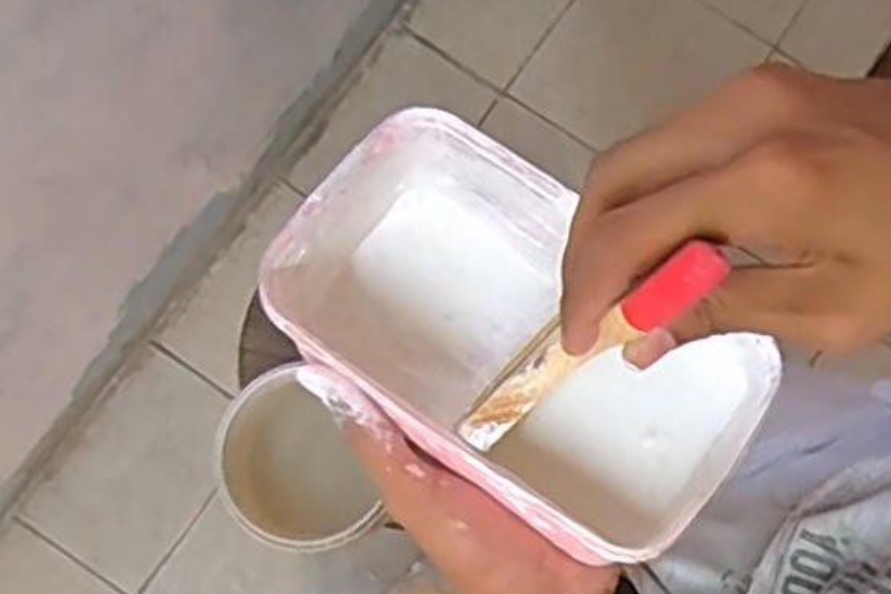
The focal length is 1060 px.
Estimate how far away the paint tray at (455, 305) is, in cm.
43.4
